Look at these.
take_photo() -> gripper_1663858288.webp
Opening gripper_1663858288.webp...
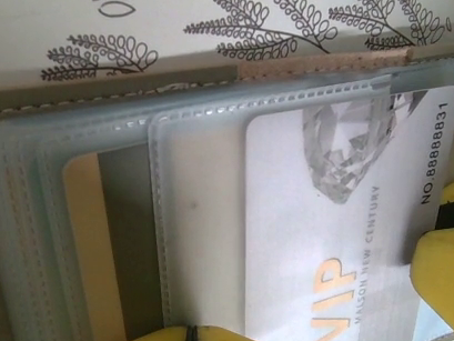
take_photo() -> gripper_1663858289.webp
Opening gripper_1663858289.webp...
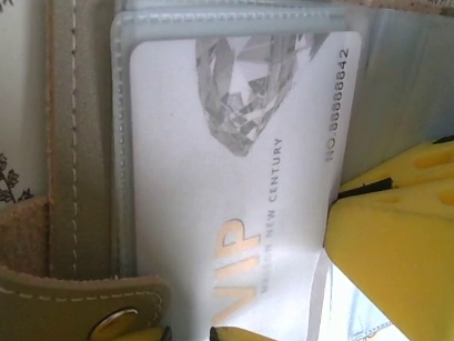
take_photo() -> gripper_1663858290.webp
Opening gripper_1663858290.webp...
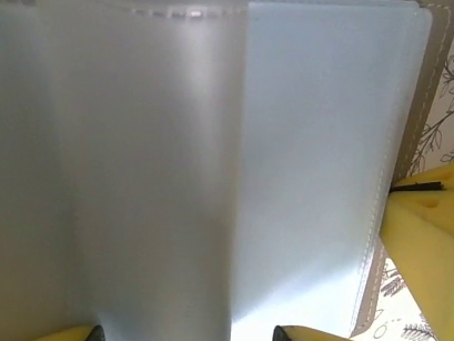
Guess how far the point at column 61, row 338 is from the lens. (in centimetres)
Maybe 7.9 centimetres.
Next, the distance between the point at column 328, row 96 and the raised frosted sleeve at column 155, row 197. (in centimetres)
Roughly 4.7 centimetres in a straight line.
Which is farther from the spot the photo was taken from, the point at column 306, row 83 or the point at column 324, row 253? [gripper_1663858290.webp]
The point at column 324, row 253 is deeper.
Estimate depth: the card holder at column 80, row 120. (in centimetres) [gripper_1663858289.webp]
6.6 centimetres or so.
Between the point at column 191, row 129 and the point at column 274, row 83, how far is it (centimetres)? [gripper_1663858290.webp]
Somewhere around 2.5 centimetres.
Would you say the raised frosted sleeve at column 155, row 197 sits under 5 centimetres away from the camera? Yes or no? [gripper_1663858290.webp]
no
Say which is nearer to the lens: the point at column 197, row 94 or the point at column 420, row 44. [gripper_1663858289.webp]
The point at column 197, row 94 is closer to the camera.
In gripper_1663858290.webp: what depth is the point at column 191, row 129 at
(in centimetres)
7.2 centimetres from the camera.
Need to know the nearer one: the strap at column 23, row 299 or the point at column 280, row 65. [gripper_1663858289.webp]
Should be the strap at column 23, row 299.
